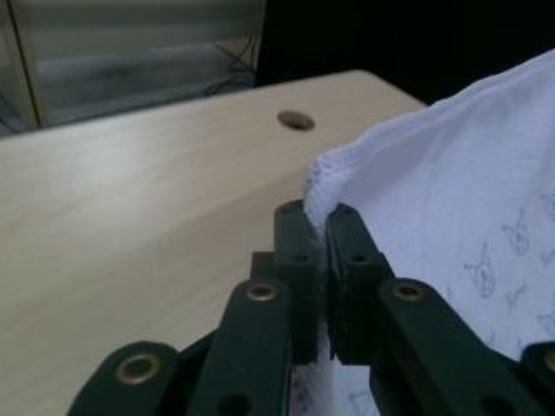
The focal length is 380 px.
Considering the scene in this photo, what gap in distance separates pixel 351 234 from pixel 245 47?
2.006 metres

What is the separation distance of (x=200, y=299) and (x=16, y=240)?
0.455 ft

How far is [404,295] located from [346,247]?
18mm

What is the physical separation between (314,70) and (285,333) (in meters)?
1.436

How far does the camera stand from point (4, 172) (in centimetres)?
31.1

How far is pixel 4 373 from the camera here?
206 millimetres

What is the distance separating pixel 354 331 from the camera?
0.077m

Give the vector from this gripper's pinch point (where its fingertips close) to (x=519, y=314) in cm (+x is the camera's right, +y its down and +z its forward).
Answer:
(11.9, 4.9, 8.5)

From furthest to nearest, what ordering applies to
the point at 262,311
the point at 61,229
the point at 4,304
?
1. the point at 61,229
2. the point at 4,304
3. the point at 262,311

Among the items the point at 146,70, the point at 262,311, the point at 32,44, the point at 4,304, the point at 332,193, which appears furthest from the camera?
the point at 146,70

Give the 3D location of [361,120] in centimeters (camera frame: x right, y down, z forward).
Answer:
(11.6, -12.1, 51.9)

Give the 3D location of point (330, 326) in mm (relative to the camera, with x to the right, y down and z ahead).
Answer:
(12, 27, 86)

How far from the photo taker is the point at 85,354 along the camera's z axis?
22.2 cm

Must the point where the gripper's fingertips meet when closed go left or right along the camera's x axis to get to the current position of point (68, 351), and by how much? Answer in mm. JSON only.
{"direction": "left", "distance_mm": 133}

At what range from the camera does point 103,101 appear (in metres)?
1.543

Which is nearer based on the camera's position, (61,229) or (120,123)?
(61,229)

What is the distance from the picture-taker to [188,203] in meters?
0.331

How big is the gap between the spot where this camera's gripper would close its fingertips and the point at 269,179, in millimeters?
270

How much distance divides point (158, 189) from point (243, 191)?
0.077m

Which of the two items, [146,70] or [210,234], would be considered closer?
[210,234]

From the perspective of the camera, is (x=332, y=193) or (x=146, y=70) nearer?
(x=332, y=193)

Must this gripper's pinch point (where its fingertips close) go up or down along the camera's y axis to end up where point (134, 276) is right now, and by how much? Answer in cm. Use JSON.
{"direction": "down", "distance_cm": 4.1}

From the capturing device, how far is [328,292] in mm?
87

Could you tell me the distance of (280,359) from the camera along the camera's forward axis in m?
0.055

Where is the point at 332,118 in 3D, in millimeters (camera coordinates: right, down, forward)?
(73, -119, 503)

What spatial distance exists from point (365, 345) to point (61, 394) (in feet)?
0.655

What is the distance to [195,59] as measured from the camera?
199.6 cm
